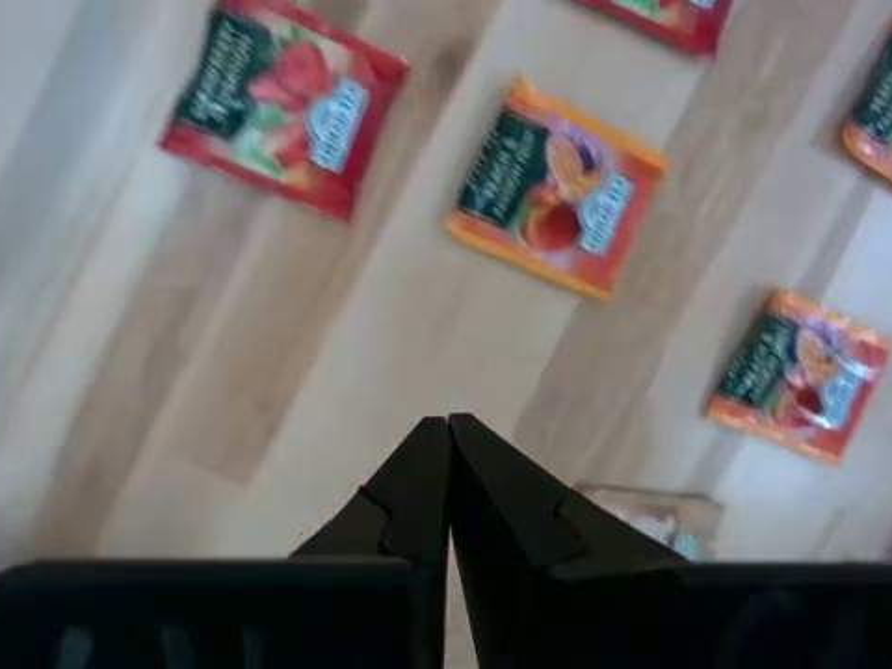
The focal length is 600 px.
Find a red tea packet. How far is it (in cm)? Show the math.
Position in the image: (294, 86)
Edge pixels: (199, 65), (377, 136)
Apparent size = √((377 − 199)² + (136 − 65)²) = 192 px
Actual size ≈ 6.9 cm
Distance = focal length × actual size ÷ apparent size = 600 × 6.9 ÷ 192 = 21.6 cm
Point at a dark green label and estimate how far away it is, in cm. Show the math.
Position in the image: (510, 170)
Edge pixels: (485, 219), (533, 123)
Apparent size = √((533 − 485)² + (219 − 123)²) = 107 px
Actual size ≈ 4.3 cm
Distance = focal length × actual size ÷ apparent size = 600 × 4.3 ÷ 107 = 24.1 cm
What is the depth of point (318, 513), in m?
0.253
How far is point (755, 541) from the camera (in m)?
0.292
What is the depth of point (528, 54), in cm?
23.7
